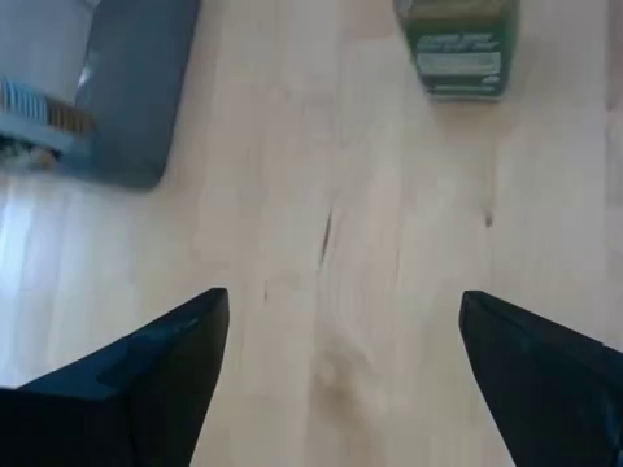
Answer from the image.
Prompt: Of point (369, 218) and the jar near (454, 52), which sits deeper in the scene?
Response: Point (369, 218) is farther.

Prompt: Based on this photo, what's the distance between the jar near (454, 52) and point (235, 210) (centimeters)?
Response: The distance is about 15.9 centimeters.

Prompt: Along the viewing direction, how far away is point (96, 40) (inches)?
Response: About 14.1 inches from the camera.

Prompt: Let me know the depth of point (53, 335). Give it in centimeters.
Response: It's 32.6 centimeters away.

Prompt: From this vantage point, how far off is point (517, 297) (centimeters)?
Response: Estimated at 20.7 centimeters.

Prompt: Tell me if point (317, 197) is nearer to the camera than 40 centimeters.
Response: yes

